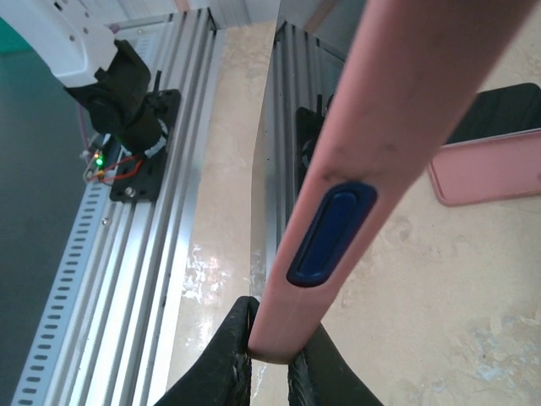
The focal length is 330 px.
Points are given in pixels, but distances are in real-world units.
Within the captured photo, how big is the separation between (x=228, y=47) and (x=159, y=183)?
276 mm

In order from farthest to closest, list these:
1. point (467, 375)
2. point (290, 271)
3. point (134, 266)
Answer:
point (134, 266)
point (467, 375)
point (290, 271)

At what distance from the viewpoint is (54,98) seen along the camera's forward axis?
0.599 metres

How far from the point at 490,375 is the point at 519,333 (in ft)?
0.154

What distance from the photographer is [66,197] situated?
0.483 m

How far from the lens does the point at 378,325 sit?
0.324 metres

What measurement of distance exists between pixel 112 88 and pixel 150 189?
141mm

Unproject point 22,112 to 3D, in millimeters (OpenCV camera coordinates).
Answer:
(-449, -162, 602)

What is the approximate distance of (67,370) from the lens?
0.365 meters

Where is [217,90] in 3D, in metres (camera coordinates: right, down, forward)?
(-0.080, -0.173, 0.524)

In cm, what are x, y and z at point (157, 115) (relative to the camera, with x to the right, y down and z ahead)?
(-17.1, -13.2, 51.4)

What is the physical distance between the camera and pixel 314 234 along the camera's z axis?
0.055m

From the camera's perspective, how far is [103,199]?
46.7 centimetres

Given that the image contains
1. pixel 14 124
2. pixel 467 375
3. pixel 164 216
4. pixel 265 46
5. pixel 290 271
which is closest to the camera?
pixel 290 271

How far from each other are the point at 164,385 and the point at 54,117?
489 millimetres

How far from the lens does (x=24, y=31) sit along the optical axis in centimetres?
30.8

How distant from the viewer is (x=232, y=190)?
431mm

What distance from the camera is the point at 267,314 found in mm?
69

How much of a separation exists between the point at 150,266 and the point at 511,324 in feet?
1.252

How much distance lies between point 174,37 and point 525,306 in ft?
2.133

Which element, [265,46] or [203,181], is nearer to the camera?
[203,181]

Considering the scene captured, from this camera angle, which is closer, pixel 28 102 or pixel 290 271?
pixel 290 271

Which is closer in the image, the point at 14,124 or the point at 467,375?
the point at 467,375
